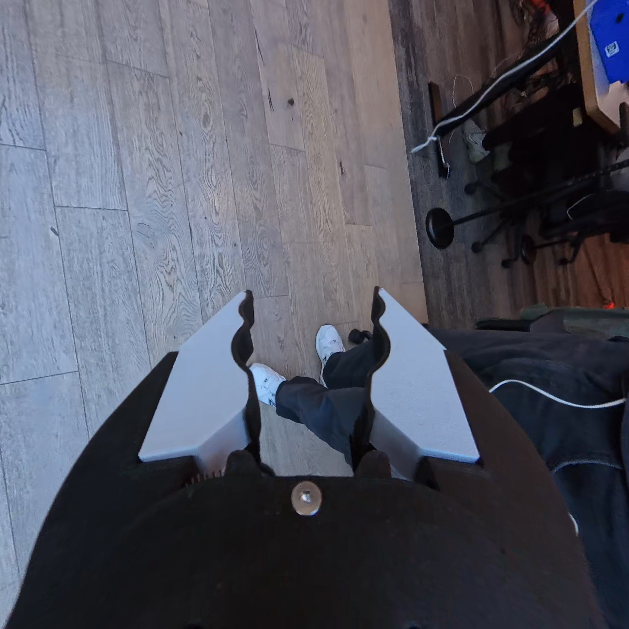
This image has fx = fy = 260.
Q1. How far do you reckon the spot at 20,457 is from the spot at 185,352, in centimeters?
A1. 95.6 cm

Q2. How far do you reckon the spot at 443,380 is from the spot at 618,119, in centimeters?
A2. 187.5 cm

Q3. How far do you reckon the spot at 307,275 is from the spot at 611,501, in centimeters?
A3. 97.7 cm

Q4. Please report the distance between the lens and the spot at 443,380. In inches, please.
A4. 3.1 in

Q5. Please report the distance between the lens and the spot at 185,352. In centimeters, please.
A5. 9.1 cm

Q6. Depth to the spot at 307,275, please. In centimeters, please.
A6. 110.2 cm

